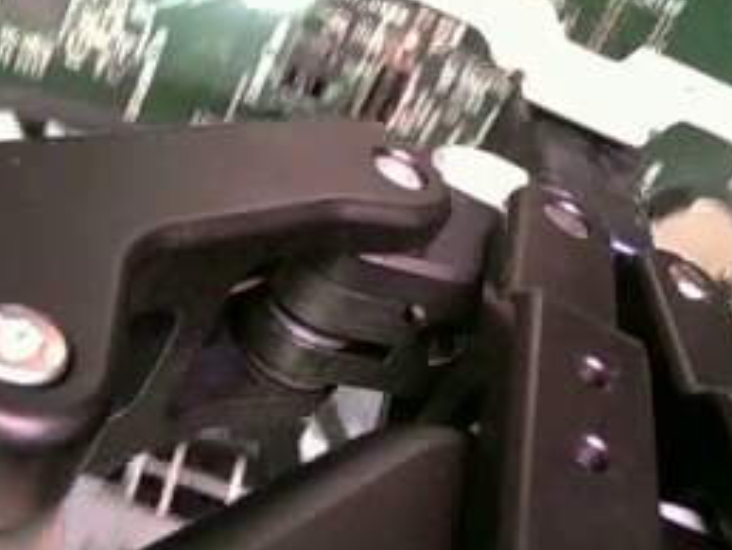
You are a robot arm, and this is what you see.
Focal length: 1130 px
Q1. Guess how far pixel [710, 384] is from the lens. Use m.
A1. About 0.107m.

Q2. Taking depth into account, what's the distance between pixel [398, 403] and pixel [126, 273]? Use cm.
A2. About 4.1cm.

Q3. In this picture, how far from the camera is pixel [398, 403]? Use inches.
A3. About 4.6in.

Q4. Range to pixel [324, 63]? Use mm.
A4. About 193mm.

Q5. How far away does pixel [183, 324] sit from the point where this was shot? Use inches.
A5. About 4.0in.

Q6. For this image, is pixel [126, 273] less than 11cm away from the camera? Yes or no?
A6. Yes.

